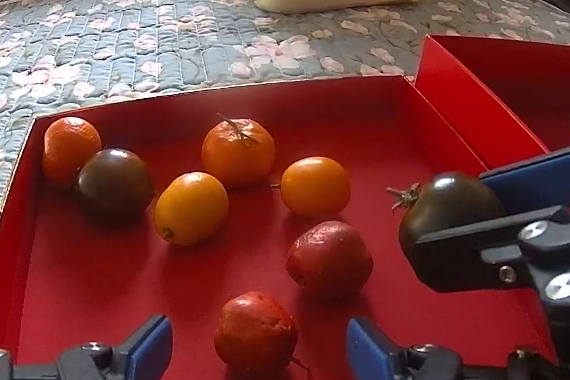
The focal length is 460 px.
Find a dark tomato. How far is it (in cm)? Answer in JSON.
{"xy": [114, 191], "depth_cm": 21.5}
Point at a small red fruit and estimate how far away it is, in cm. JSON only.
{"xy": [329, 260], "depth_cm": 18.3}
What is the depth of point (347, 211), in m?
0.239
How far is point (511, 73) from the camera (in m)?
0.280
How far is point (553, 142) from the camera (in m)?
0.286
